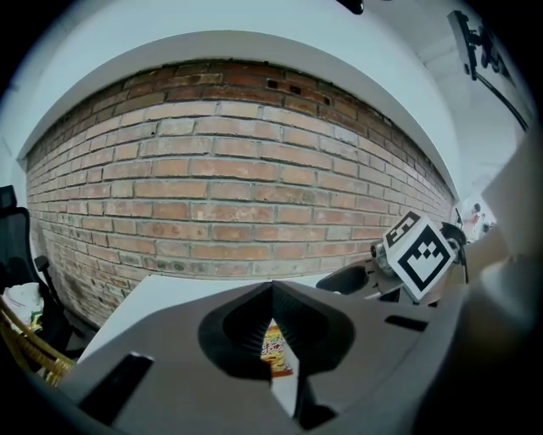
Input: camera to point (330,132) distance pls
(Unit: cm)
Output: 36cm
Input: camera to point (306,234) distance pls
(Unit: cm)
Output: 40cm
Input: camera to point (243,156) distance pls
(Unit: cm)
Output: 32cm
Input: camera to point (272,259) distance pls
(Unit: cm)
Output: 39cm
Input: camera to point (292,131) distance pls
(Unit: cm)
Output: 33cm
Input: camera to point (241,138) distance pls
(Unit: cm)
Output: 31cm
